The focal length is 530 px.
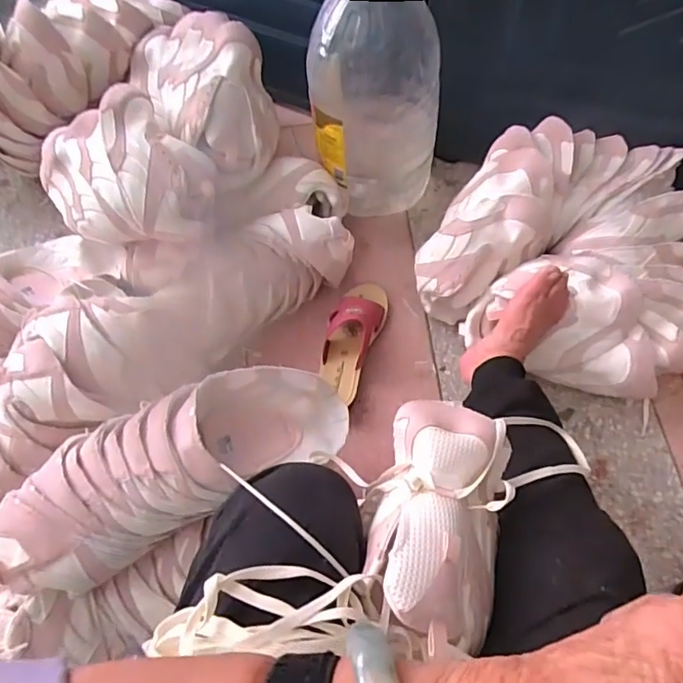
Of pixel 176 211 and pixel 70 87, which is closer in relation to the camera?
pixel 176 211

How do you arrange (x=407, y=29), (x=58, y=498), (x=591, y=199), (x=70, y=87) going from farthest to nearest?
(x=70, y=87) → (x=591, y=199) → (x=407, y=29) → (x=58, y=498)

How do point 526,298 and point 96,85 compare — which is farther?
point 96,85

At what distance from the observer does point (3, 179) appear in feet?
3.595

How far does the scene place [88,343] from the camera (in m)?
0.688

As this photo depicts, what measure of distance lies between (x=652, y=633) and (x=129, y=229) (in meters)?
0.783

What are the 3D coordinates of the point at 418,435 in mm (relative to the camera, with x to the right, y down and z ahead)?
(67, 81, 456)

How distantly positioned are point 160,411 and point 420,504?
0.303 metres

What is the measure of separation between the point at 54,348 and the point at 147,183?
254 millimetres

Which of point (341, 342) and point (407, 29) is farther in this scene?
point (341, 342)

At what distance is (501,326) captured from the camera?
0.741m

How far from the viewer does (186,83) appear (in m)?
0.811

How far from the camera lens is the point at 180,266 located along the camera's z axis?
0.869 meters

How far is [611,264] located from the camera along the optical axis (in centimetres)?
77.4

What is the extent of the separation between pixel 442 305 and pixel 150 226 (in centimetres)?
44.5

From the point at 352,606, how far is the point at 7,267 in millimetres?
812

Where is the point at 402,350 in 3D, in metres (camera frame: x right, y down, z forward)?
(0.099, 0.015, 0.867)

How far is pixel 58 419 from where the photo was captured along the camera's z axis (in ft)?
2.189

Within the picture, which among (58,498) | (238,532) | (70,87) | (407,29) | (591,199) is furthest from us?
(70,87)

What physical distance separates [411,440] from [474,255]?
1.330ft

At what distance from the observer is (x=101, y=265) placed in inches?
36.31

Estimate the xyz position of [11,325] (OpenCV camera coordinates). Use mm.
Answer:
(-486, -23, 790)

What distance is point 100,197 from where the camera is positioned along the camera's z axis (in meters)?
0.770
